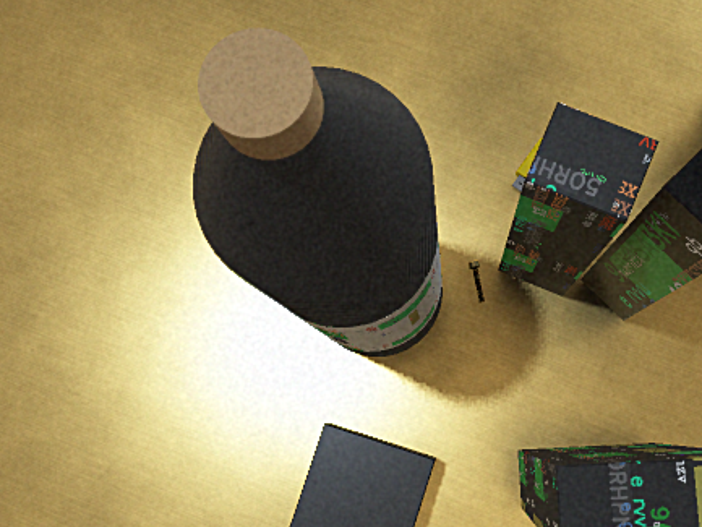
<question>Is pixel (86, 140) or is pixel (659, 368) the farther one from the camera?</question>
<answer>pixel (86, 140)</answer>
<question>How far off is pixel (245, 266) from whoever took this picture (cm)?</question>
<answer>26.4 cm</answer>
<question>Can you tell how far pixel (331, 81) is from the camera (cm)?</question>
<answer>24.0 cm</answer>
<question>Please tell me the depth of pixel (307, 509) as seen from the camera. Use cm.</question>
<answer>44.9 cm</answer>
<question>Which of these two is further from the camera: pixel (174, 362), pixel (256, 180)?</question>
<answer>pixel (174, 362)</answer>
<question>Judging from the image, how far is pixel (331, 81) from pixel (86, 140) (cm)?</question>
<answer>36.0 cm</answer>
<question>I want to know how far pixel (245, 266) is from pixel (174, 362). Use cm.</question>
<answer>26.7 cm</answer>
